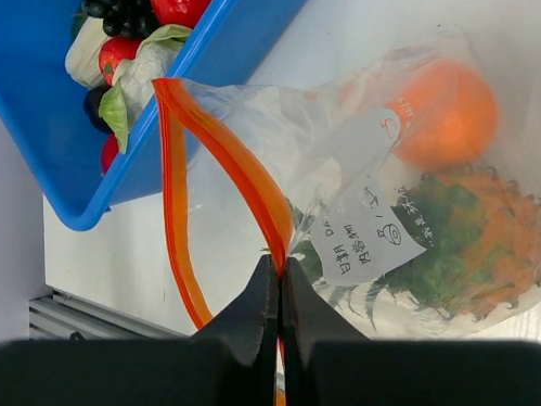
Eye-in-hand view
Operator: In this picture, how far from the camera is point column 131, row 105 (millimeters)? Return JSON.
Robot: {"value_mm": 392}
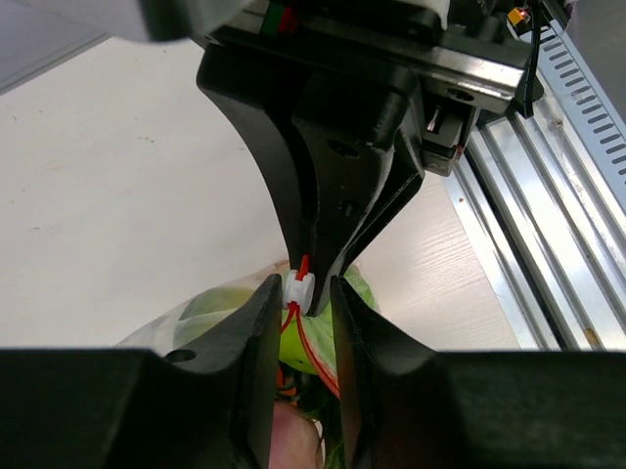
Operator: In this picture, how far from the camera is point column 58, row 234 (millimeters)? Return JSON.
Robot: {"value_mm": 477}
